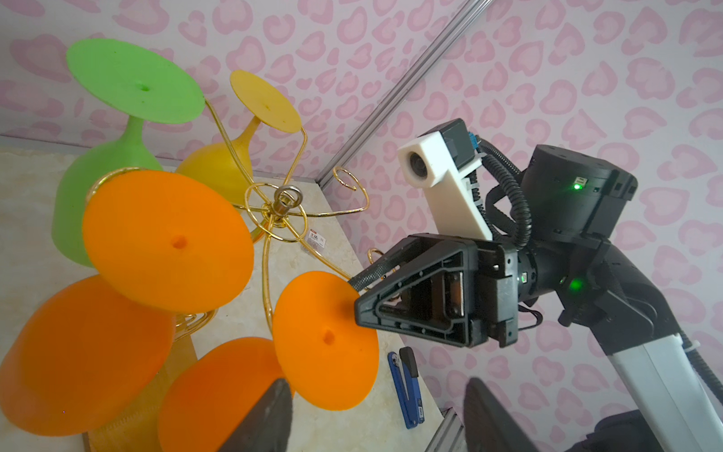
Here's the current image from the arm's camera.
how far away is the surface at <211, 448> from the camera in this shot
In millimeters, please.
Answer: about 207 mm
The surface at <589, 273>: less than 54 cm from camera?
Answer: yes
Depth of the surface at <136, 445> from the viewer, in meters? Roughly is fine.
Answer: about 0.35 m
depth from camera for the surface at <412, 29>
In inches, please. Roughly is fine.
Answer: about 28 in
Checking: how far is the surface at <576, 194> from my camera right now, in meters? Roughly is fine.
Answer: about 0.22 m
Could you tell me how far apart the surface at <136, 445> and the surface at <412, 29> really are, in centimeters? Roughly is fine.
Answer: about 84 cm
